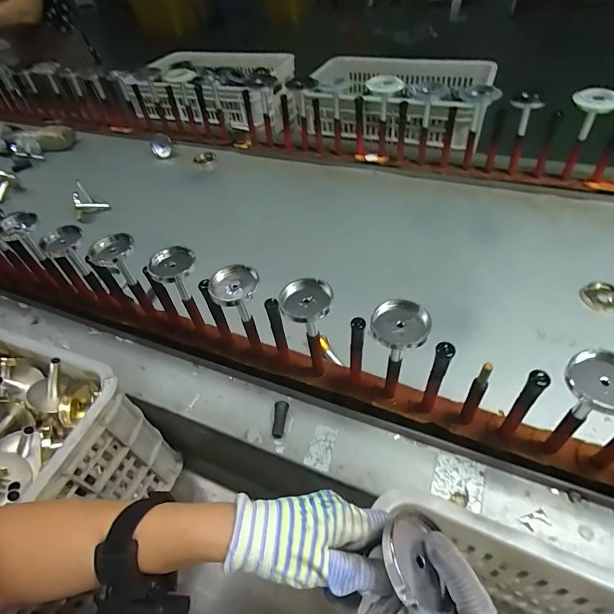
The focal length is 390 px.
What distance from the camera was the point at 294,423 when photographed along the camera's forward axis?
571mm

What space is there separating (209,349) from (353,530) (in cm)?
42.1

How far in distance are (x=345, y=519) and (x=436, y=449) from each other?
0.271 meters

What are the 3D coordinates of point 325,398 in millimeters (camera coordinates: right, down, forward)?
(28, 135, 580)

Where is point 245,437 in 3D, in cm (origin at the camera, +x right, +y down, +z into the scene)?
(-8.8, 18.6, 56.0)

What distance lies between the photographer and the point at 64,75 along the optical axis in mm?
1402

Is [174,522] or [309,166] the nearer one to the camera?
[174,522]

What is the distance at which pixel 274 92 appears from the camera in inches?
57.23

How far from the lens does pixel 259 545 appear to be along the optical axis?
0.282 m

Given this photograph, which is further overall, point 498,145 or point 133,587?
point 498,145

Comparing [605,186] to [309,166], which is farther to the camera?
[309,166]

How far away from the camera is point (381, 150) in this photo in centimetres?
122.8

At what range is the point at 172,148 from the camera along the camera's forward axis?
1373 millimetres

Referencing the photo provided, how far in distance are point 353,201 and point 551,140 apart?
556 mm

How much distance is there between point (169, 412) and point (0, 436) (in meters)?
0.214

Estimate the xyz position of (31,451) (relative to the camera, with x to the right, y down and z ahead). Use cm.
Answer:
(-36.3, 19.1, 52.0)

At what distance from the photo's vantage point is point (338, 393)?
0.574 meters

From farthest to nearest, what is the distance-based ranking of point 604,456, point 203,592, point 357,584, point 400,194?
point 400,194
point 203,592
point 604,456
point 357,584

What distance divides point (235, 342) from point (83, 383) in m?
0.226

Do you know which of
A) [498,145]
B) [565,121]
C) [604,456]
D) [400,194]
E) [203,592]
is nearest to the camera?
[604,456]

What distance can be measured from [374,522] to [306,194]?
1.086 m

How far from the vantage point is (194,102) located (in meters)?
1.495

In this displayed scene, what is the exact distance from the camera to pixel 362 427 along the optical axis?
554mm
